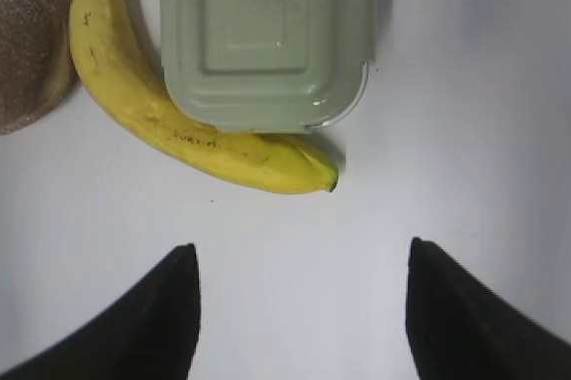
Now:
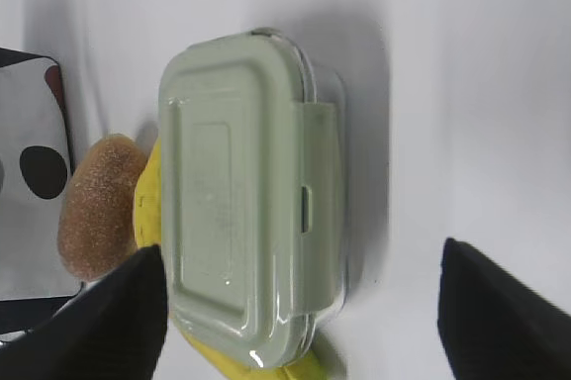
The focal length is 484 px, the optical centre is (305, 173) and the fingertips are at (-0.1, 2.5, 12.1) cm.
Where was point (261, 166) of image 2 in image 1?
out of view
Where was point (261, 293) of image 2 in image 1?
[328, 46]
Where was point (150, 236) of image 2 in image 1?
[106, 55]
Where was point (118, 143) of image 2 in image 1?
out of view
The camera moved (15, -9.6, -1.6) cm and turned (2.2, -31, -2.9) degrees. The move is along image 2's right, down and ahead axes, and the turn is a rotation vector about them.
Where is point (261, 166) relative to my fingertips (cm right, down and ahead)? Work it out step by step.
Match in image 1: out of view, so can't triangulate
Depth by eye: about 19.7 cm
Right of the camera = (x - centre x) * depth / focal length = (261 - 305) * 19.7 / 484 = -1.8 cm
Down from the camera = (y - centre y) * depth / focal length = (166 - 173) * 19.7 / 484 = -0.3 cm
From the fingertips = (right, down, depth) - fingertips = (-1.8, -0.3, 19.7) - (-0.1, 2.5, 12.1) = (-1.7, -2.8, 7.6) cm
Between the fingers? no
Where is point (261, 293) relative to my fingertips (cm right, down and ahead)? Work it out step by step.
Match in image 1: (328, 46)
Lens distortion: small
Corrected for the turn = (328, 46) rotated by (-2.2, 31, 2.9) degrees = (634, 52)
Parallax in x = 634 - 261 = 373 px
Pixels from centre = 634 - 305 = 329 px
Depth = (focal length * move right - pixels from centre * move ahead) / parallax = (484 * 15 - 329 * (-1.6)) / 373 = (7260 - (-526.4)) / 373 = 7786.4 / 373 = 20.9 cm
Right of the camera = (x - centre x) * depth / focal length = (261 - 305) * 20.9 / 484 = -1.9 cm
Down from the camera = (y - centre y) * depth / focal length = (293 - 173) * 20.9 / 484 = 5.2 cm
From the fingertips = (right, down, depth) - fingertips = (-1.9, 5.2, 20.9) - (-0.1, 2.5, 12.1) = (-1.8, 2.7, 8.8) cm
Between the fingers? no
